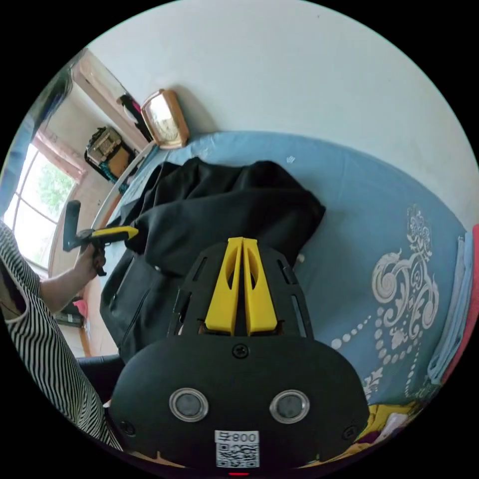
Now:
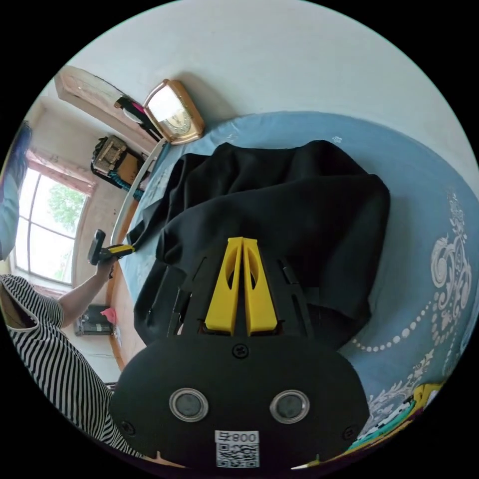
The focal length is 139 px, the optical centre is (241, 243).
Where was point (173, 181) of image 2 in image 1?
[149, 184]
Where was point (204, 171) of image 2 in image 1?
[173, 179]
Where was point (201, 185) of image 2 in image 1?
[168, 191]
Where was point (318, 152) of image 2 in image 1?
[258, 170]
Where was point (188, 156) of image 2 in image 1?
[165, 164]
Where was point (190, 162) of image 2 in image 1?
[165, 170]
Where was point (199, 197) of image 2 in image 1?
[165, 201]
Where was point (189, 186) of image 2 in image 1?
[159, 190]
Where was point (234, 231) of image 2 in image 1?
[180, 230]
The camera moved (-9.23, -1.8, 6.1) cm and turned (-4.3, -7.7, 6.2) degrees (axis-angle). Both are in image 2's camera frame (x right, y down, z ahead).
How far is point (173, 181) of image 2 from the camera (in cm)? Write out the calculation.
Match in image 1: (149, 184)
Lens distortion: too large to triangulate
Depth by eye ≈ 47.2 cm
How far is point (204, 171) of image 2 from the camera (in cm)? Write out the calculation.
Match in image 1: (173, 179)
Lens distortion: too large to triangulate
Depth by eye ≈ 36.4 cm
